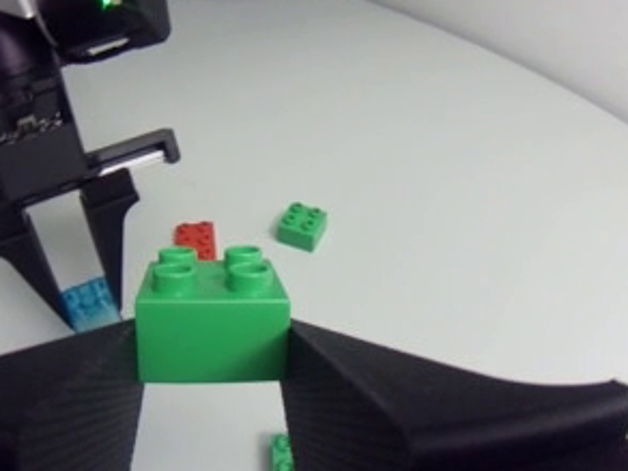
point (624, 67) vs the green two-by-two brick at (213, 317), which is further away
Point (624, 67), by depth.
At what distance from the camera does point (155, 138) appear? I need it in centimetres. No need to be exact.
About 27 centimetres from the camera.
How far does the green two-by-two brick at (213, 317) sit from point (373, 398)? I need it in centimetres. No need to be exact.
It's about 5 centimetres.
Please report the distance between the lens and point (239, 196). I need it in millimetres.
Close to 437 millimetres.
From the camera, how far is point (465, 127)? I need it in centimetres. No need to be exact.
I'd estimate 54 centimetres.
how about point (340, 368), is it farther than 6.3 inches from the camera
no
